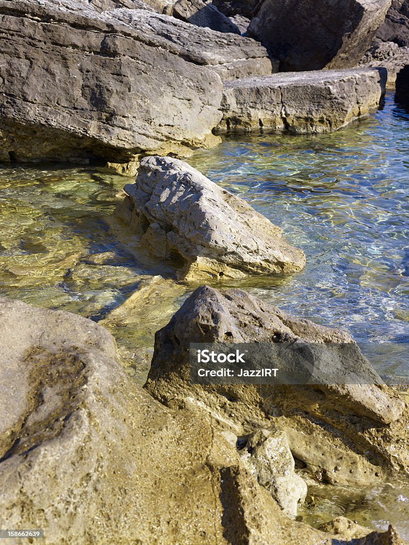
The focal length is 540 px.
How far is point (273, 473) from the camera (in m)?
2.27
